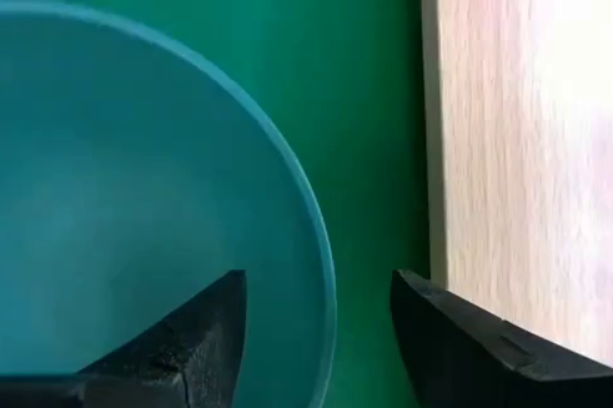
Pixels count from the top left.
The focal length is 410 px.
(1) How far is the light-wood board seen at 554,176 laterally from where the fingertips are? Give it in meters.
Solution: Right 0.076m.
(2) How far away along the pointing direction is the light-wood board seen at 554,176 from the gripper fingertips? Give it in meters.
Solution: 0.033m.
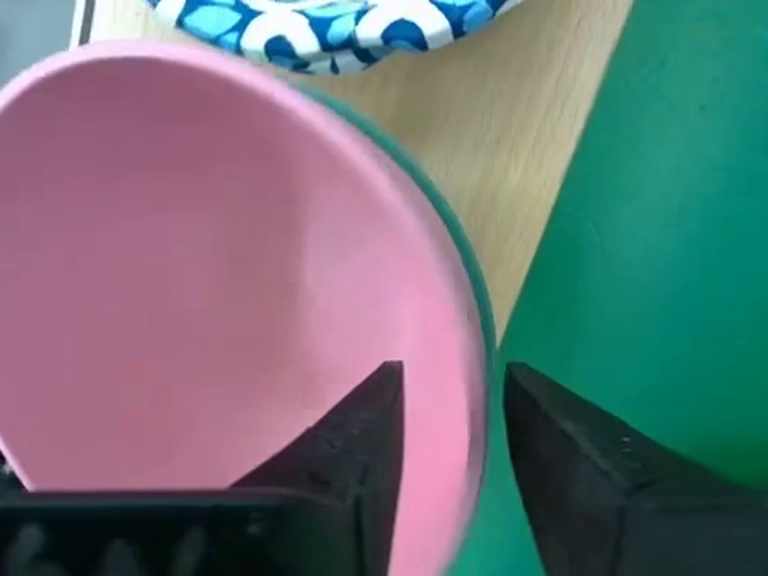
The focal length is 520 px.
(3) How far is the pink bowl seen at 197,272 laterally from where the fingertips are? Give it in meters.
Solution: Left 0.088m.
(4) How far away along the pointing direction is the pink bowl seen at 197,272 from the gripper fingertips? Give it in meters.
Solution: 0.086m.
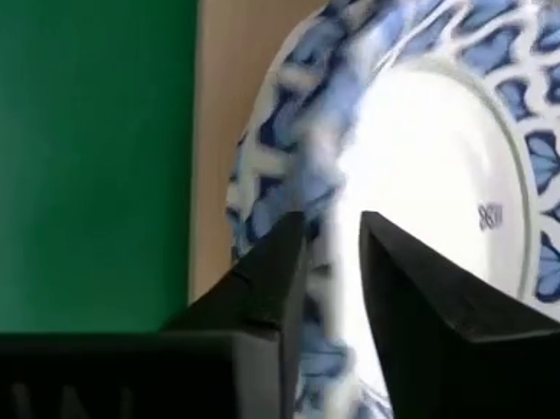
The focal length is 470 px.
(5) How far is the top white-blue bowl seen at 459,174 laterally from where the fingertips are? Give it in meters.
Solution: Right 0.056m.
(6) How far away along the pointing direction is the top white-blue bowl seen at 459,174 from the gripper fingertips? Give it in meters.
Solution: 0.083m.
